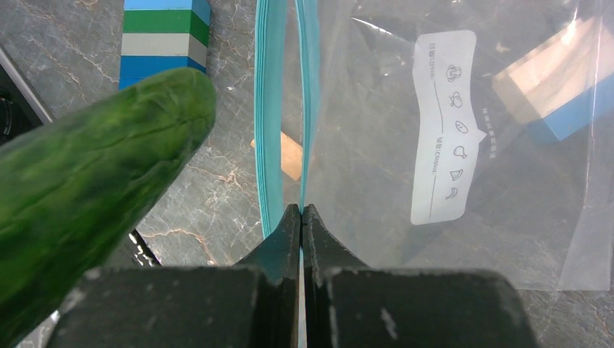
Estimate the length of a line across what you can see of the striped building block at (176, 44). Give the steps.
Physical span ~ 7.2 cm
Edge pixels: (122, 44), (208, 44)
Span in the image = 208 - 122 = 86 px
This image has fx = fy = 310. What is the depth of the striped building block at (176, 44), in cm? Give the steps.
Distance = focal length * physical span / span in the image = 310 * 7.2 / 86 = 26.0 cm
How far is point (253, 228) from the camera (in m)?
0.283
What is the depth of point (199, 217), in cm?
29.2
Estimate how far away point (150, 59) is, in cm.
26.3
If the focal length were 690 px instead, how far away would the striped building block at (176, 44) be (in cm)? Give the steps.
Distance = focal length * physical span / span in the image = 690 * 7.2 / 86 = 57.8 cm
